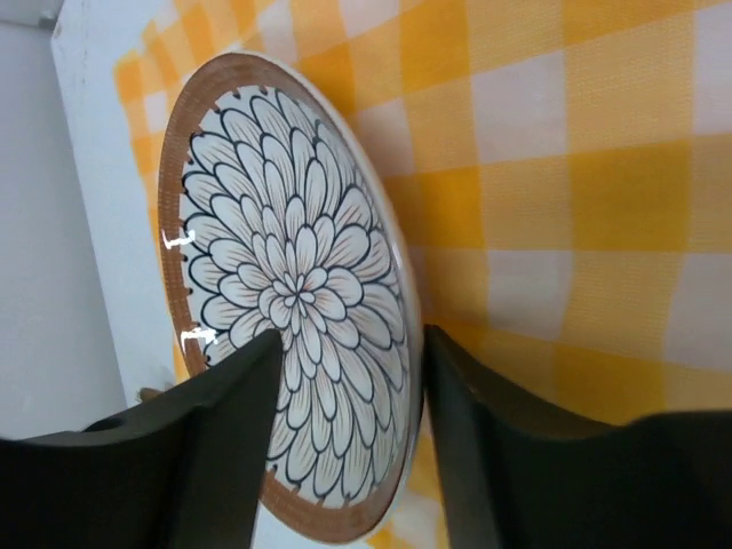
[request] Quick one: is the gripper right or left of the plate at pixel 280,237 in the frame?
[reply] right
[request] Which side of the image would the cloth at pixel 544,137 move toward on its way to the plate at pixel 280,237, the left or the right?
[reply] left
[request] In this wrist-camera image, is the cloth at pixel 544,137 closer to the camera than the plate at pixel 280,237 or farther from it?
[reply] closer
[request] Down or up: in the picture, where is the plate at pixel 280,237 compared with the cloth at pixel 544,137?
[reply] down
